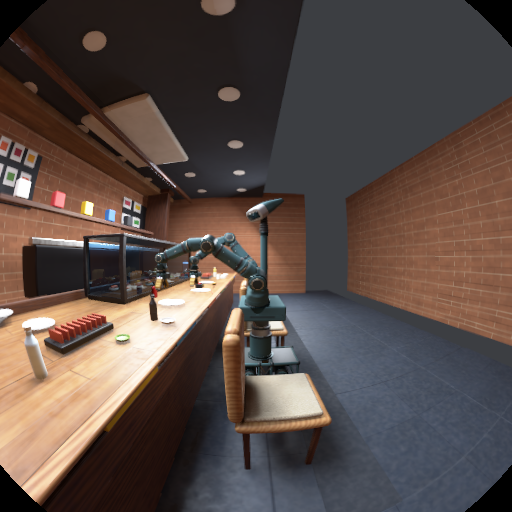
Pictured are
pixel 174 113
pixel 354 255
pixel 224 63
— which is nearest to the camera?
pixel 224 63

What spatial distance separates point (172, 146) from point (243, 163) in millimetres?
1662

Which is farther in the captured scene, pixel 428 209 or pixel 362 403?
pixel 428 209

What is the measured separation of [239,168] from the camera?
14.279 ft

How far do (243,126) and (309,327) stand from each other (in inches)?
140.31

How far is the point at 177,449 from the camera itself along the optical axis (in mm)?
772

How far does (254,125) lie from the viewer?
2.681m

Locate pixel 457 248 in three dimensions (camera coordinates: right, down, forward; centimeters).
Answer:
(354.7, -13.2, 221.4)

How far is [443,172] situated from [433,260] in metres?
1.749

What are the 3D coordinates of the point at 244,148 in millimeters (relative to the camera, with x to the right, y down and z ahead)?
(-220, -2058, 3428)

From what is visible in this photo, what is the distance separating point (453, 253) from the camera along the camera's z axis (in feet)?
7.592

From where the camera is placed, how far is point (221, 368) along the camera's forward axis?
1.951 metres

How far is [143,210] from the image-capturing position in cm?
546.0

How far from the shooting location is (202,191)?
5.901 metres

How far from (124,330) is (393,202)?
5.620 meters

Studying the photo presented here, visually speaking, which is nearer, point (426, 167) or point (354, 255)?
point (426, 167)

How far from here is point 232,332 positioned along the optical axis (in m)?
0.710

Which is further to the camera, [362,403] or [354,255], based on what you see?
[354,255]

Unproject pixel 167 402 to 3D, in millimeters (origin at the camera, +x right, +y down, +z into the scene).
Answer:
(-501, 830, 835)

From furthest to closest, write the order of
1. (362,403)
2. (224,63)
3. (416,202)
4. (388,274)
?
(388,274)
(416,202)
(224,63)
(362,403)

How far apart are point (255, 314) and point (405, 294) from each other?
434.1cm

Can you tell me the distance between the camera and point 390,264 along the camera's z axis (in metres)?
4.352

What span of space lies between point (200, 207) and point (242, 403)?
669.4 cm
